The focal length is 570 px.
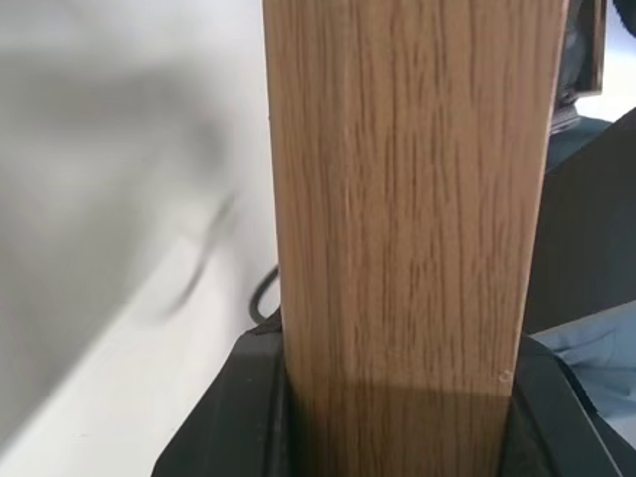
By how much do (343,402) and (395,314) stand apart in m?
0.013

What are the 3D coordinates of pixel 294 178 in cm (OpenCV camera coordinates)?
(-0.3, -0.7, 6.5)

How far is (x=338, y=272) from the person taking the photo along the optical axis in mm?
65

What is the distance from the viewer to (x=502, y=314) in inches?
2.53

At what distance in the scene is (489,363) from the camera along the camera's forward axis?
6.6cm

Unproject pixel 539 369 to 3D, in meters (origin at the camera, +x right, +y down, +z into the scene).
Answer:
(0.029, 0.017, 0.073)

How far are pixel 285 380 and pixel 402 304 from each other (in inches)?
0.80

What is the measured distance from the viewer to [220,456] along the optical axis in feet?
0.199

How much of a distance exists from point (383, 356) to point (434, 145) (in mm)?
25

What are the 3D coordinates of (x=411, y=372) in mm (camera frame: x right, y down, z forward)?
(11, 16, 66)

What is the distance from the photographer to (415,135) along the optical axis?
0.201 ft

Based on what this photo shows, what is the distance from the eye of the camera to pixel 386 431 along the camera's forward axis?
0.069 meters

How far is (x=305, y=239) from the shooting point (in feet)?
0.216

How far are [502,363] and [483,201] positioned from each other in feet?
0.064

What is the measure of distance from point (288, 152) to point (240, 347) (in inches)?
1.21

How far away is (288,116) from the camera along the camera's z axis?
0.064m

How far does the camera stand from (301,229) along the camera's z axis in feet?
0.217
